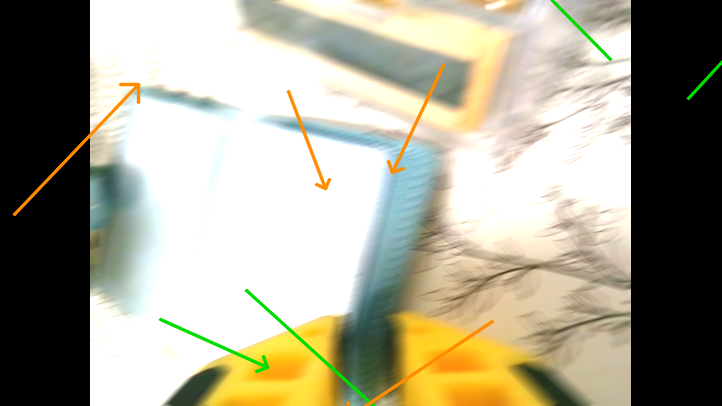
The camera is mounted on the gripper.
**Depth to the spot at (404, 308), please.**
About 10.1 cm

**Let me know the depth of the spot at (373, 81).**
About 9.4 cm

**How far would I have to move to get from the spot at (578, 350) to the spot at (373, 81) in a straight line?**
About 8.8 cm

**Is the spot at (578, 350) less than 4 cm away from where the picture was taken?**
No

